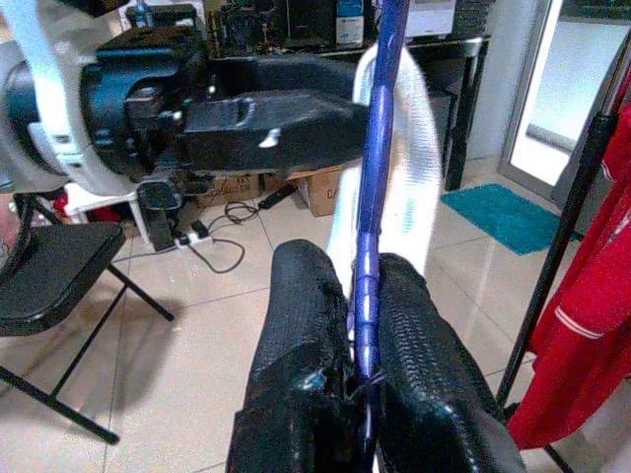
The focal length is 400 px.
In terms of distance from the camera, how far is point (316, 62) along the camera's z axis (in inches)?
6.14

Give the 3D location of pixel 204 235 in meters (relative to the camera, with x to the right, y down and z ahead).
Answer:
(-0.404, 0.009, 1.484)

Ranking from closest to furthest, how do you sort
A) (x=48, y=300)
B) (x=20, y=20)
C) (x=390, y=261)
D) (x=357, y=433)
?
(x=357, y=433), (x=390, y=261), (x=20, y=20), (x=48, y=300)

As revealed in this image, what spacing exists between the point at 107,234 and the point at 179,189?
907mm

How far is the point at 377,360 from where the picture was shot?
68 millimetres

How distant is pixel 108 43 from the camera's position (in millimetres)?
140

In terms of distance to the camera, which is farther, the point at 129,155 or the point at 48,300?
the point at 48,300

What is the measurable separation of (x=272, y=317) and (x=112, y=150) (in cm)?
10.5

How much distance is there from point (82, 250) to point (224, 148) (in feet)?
2.990

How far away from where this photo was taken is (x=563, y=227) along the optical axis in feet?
2.119

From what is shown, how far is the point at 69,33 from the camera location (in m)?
0.136

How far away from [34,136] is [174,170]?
5.6 centimetres

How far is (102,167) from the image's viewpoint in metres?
0.149

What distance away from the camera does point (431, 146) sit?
12.6 cm

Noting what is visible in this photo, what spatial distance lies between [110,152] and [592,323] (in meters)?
0.513

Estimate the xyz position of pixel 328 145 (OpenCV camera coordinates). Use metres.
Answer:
(0.005, -0.029, 0.133)

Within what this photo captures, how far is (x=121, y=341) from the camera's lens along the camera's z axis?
1.145m

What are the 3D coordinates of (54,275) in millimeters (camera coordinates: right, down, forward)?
(-550, 91, 850)

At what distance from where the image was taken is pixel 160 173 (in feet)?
0.460

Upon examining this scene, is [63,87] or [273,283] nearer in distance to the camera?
[273,283]

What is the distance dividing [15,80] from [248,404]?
0.492ft

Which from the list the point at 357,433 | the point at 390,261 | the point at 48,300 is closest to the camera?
the point at 357,433

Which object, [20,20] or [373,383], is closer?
[373,383]
